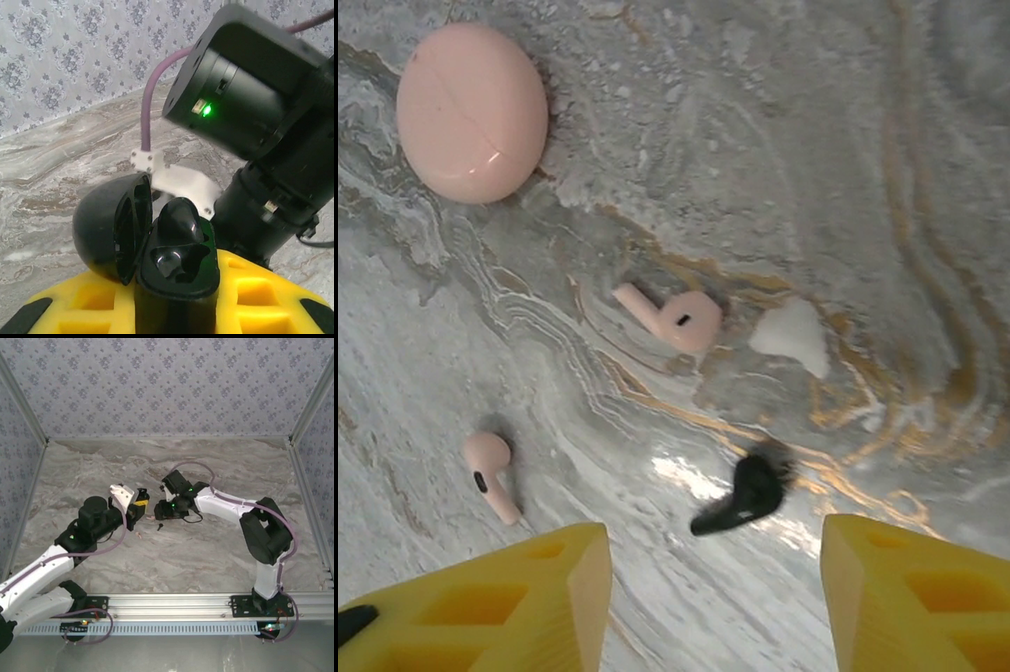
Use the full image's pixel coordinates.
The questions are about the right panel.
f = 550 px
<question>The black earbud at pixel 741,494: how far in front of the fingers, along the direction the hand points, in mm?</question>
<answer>Approx. 42 millimetres.</answer>
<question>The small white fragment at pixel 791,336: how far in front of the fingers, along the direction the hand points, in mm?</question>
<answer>Approx. 58 millimetres.</answer>
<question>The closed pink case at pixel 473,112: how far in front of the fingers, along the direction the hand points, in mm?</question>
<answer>Approx. 92 millimetres.</answer>
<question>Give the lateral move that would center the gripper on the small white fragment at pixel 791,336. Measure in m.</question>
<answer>Right 0.021 metres.</answer>
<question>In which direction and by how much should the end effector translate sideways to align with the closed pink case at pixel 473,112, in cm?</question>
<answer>Left 6.6 centimetres.</answer>
